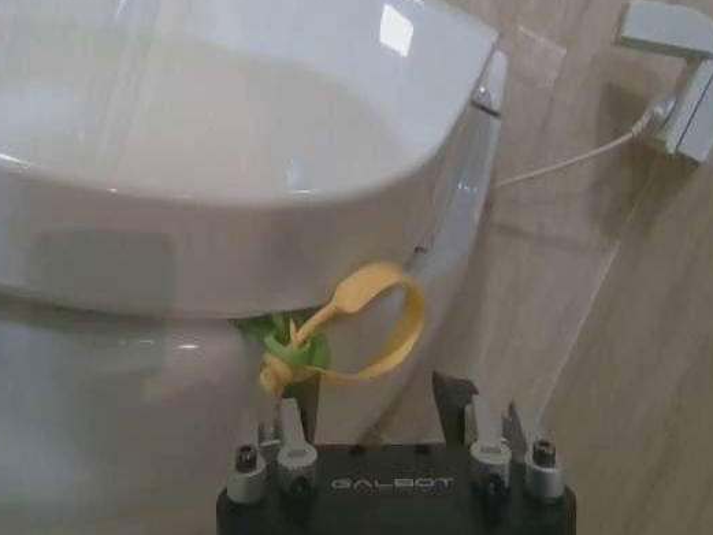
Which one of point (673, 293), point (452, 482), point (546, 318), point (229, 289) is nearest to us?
point (452, 482)

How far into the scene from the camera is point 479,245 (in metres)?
0.774

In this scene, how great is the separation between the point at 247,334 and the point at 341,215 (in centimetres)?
5.8

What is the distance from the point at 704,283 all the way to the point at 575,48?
0.363 m

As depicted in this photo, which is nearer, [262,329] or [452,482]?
[452,482]

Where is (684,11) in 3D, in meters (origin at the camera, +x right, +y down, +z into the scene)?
(0.417, -0.243, 0.547)

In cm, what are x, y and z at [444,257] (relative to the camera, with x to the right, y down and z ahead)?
(9.6, -0.8, 48.2)

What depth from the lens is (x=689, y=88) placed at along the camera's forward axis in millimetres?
566

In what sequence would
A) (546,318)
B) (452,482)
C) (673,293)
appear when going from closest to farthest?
(452,482) → (673,293) → (546,318)

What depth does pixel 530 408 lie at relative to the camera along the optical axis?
0.757 m

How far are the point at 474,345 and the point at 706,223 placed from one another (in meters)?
0.374

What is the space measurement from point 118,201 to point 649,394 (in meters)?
0.559

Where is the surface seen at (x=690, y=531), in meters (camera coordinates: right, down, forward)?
(0.288, 0.171, 0.375)

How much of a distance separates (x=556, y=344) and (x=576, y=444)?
156 mm

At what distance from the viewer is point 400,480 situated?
142 mm

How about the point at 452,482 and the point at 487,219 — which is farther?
the point at 487,219

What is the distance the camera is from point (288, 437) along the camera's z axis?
14.7 centimetres

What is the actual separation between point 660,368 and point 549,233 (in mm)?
273

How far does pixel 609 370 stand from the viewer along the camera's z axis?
60.3 cm

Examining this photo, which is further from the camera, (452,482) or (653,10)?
(653,10)

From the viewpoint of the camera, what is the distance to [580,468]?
57.9 cm

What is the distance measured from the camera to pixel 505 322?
0.767 metres

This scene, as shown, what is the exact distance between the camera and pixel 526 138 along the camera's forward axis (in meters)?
0.746
